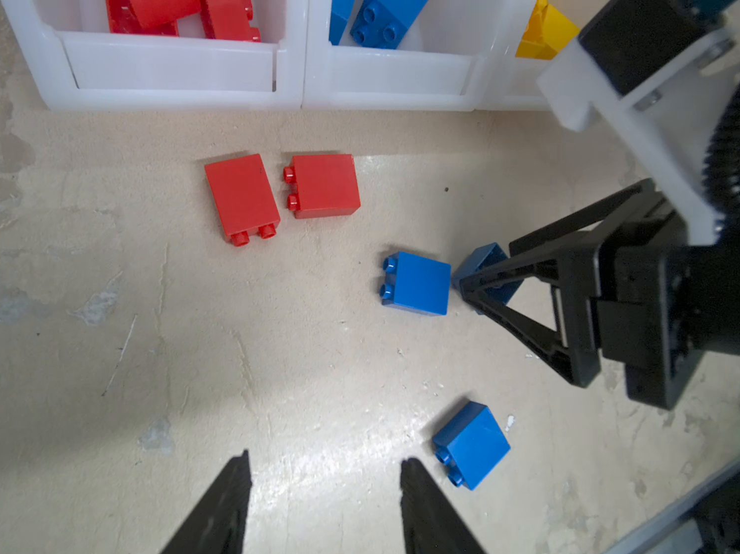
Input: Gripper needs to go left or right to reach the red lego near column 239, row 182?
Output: left
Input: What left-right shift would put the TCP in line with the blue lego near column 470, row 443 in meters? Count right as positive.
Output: +0.091
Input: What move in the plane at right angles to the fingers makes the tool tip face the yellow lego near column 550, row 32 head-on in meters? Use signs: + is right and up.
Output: (+0.165, +0.135)
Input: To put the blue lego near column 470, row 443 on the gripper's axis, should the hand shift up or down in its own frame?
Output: down
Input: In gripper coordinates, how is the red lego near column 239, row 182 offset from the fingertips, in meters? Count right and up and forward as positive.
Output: (-0.046, +0.054, +0.129)
